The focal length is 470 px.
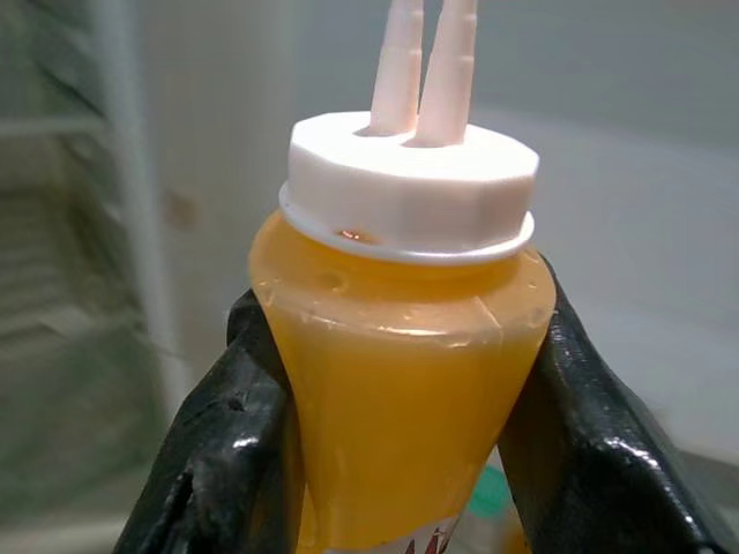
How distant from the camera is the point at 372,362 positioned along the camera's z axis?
5.6 cm

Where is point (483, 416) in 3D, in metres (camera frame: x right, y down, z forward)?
(0.016, 0.020, 0.064)

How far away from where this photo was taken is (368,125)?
6.6cm

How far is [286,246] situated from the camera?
65mm

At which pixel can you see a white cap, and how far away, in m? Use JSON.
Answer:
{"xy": [410, 191], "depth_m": 0.055}

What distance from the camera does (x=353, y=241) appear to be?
2.30 inches

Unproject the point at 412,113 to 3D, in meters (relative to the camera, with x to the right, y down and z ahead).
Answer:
(0.006, -0.021, 0.063)

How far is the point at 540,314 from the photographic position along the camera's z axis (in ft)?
0.21

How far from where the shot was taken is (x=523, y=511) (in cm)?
7.2

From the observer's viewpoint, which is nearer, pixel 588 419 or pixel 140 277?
pixel 588 419

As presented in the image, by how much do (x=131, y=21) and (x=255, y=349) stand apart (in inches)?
12.30

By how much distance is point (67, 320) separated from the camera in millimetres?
393

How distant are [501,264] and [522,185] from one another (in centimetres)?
1.1

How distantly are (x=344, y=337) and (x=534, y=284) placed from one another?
3.0cm

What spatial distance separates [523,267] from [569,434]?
0.02m

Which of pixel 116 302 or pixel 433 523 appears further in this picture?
pixel 116 302

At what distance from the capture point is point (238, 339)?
65 millimetres

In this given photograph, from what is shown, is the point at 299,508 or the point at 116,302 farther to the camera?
the point at 116,302
